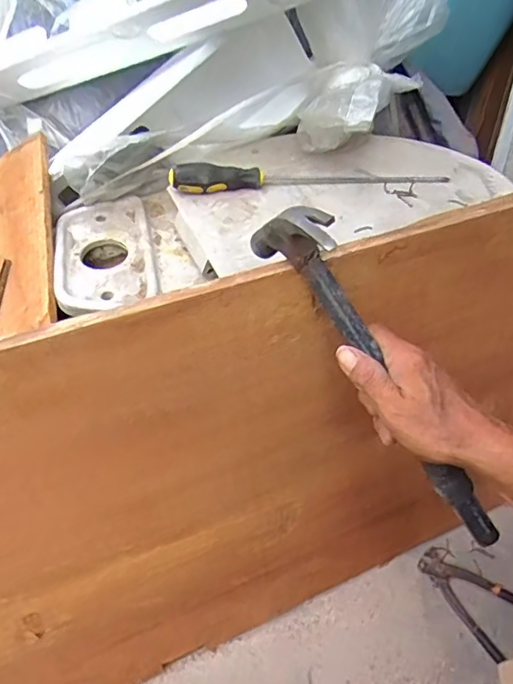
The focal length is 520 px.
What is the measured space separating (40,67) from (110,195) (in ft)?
0.55

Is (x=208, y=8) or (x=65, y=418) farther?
(x=208, y=8)

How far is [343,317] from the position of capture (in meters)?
0.42

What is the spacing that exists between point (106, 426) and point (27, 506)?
0.10 m

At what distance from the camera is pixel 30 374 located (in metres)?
0.38

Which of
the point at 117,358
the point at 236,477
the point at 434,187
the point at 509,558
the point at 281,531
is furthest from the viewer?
the point at 509,558

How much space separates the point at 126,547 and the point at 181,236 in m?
0.34

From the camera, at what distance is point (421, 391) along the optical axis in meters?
0.39

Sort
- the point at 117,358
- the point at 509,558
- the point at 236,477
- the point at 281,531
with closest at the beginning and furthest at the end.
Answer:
the point at 117,358, the point at 236,477, the point at 281,531, the point at 509,558

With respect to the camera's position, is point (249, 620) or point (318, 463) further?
point (249, 620)

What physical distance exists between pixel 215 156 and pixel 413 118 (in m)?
0.39

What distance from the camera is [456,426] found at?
38.5cm

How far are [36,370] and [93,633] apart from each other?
1.089ft

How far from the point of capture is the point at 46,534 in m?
0.46

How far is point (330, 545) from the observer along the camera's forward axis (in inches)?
25.74

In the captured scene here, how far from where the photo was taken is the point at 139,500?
481mm

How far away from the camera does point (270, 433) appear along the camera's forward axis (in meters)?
0.50

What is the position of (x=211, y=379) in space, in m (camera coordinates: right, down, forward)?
(-0.038, 0.032, 0.447)

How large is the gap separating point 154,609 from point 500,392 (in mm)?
479

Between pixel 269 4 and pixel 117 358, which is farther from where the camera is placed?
pixel 269 4

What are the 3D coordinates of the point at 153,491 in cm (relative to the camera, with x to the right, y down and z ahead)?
(-9.5, 13.8, 48.4)

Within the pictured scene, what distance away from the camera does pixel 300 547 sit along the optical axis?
629 millimetres

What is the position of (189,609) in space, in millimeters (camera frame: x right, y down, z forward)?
(-76, 304, 595)
